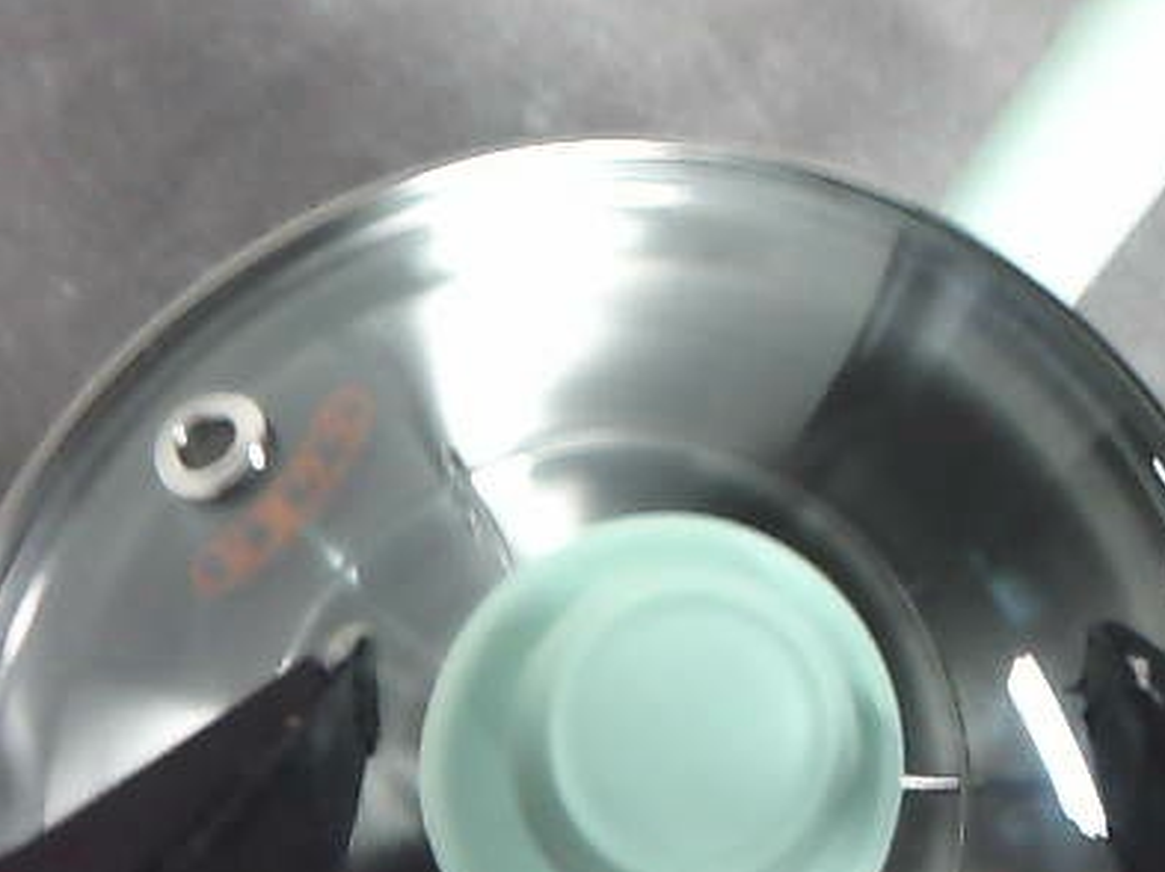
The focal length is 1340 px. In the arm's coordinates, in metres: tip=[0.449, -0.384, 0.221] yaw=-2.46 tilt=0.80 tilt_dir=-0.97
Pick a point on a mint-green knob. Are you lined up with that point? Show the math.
Mint-green knob: at (659, 748)
Where the gripper would land if lowered straight down: (741, 672)
Error right in the picture ≈ -0.007 m
Error up in the picture ≈ -0.007 m
Picture right, in the arm's axes = (cos(yaw), sin(yaw)) = (cos(-2.46), sin(-2.46)) = (-0.777, -0.630)
Picture up, in the arm's axes = (-sin(yaw), cos(yaw)) = (0.630, -0.777)
Move = error right × picture right + error up × picture up = -0.007 × (-0.777, -0.630) + (-0.007) × (0.630, -0.777) = (0.001, 0.010) m
New position = tip + move = (0.449, -0.384) + (0.001, 0.010) = (0.450, -0.374) m
Length of the move = √(0.001² + 0.010²) = 0.010 m
Lined up (within 0.02 m)? 0.010 < 0.02, so yes
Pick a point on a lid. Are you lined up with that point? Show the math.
Lid: at (514, 348)
Where the gripper would land if lowered straight down: (741, 672)
Error right in the picture ≈ -0.027 m
Error up in the picture ≈ 0.051 m
Picture right, in the arm's axes = (cos(yaw), sin(yaw)) = (cos(-2.46), sin(-2.46)) = (-0.777, -0.630)
Picture up, in the arm's axes = (-sin(yaw), cos(yaw)) = (0.630, -0.777)
Move = error right × picture right + error up × picture up = -0.027 × (-0.777, -0.630) + 0.051 × (0.630, -0.777) = (0.053, -0.023) m
New position = tip + move = (0.449, -0.384) + (0.053, -0.023) = (0.502, -0.407) m
Length of the move = √(0.053² + (-0.023)²) = 0.058 m
Lined up (within 0.02 m)? 0.058 ≥ 0.02, so no
